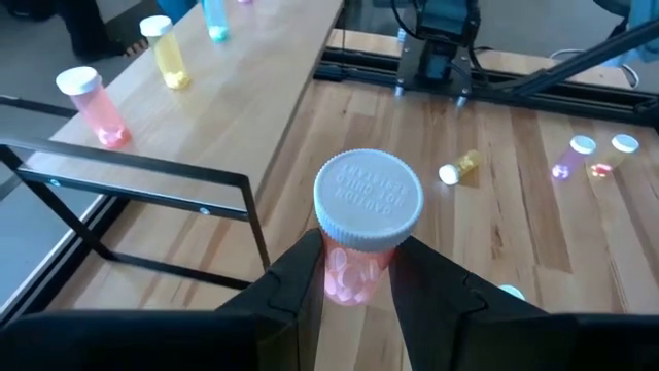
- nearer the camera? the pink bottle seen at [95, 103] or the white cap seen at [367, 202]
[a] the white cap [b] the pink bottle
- a
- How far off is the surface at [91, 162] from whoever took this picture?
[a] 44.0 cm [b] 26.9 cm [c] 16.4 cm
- b
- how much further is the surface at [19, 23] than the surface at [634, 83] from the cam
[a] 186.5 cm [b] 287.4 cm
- a
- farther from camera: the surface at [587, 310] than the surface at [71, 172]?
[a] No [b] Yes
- b
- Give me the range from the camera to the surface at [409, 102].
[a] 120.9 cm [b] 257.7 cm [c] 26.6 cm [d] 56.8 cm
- d
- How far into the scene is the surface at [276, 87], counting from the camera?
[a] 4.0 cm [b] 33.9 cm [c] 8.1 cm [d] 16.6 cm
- b
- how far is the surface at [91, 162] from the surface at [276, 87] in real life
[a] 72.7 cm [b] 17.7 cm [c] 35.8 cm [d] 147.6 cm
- b
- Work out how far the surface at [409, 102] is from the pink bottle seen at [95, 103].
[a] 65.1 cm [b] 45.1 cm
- b
